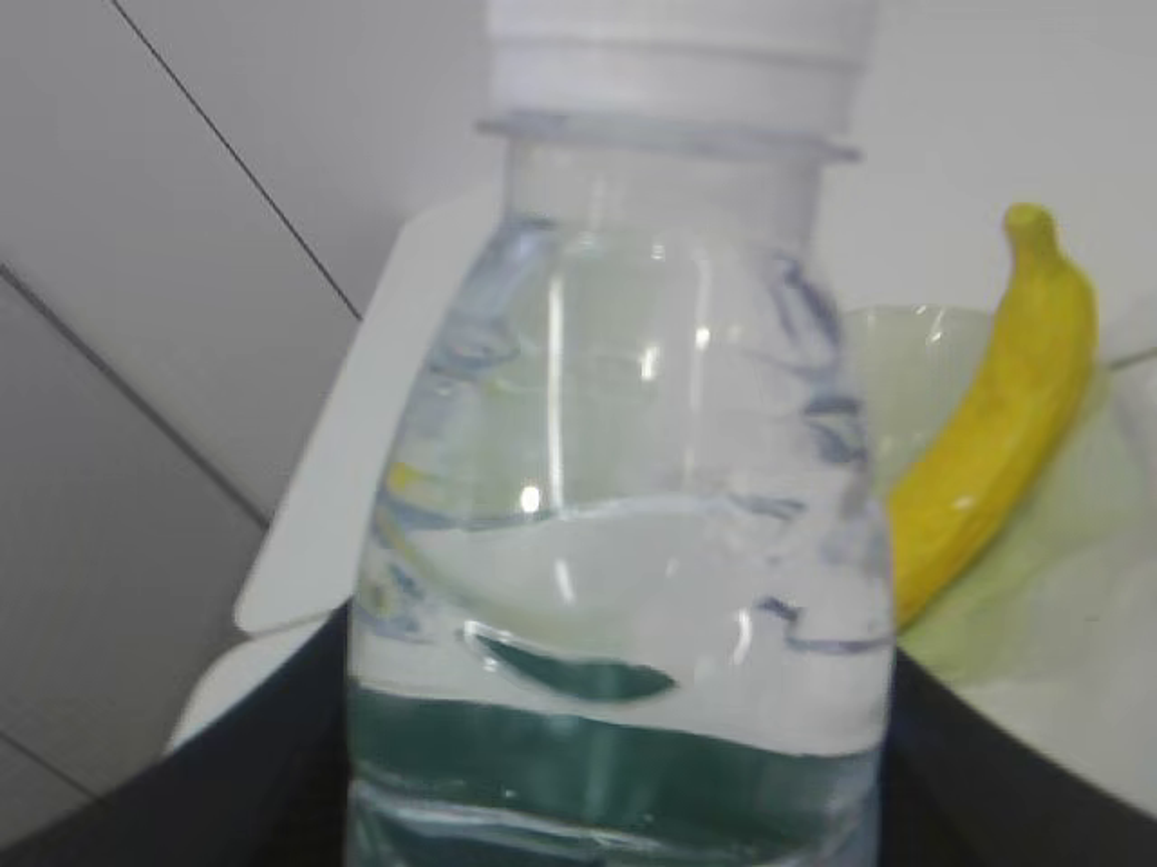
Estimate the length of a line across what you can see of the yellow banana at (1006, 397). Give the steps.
Physical size: about 14.9 cm
Edge pixels: (915, 616), (1065, 257)
Size in the image = sqrt((1065 - 915)^2 + (616 - 257)^2) = 389 px
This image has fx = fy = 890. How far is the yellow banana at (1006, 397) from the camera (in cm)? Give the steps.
Distance from the camera = focal length * physical size / size in the image = 890 * 14.9 / 389 = 34.1 cm
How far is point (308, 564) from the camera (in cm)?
60.7
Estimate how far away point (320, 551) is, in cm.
61.1
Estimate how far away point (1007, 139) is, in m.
0.593
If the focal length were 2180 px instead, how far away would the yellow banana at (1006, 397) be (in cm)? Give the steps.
Distance from the camera = focal length * physical size / size in the image = 2180 * 14.9 / 389 = 83.5 cm
